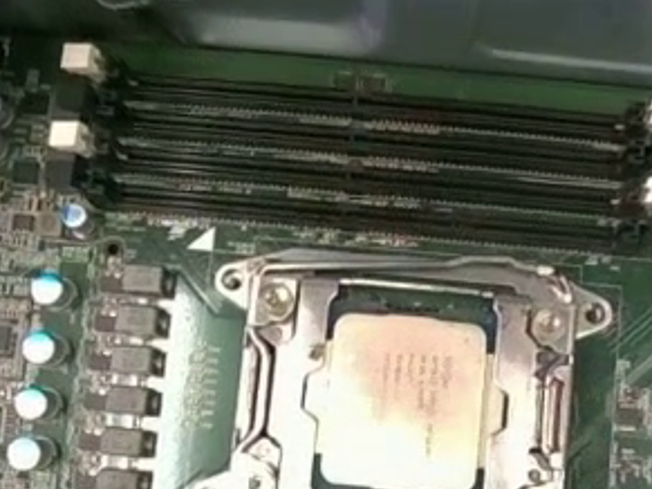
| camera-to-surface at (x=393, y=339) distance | 223mm |
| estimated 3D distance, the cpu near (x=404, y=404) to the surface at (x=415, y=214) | 51mm |
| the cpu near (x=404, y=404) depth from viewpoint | 219mm |
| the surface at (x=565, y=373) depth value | 221mm |
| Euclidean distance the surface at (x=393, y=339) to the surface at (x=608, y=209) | 67mm |
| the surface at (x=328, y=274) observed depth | 235mm |
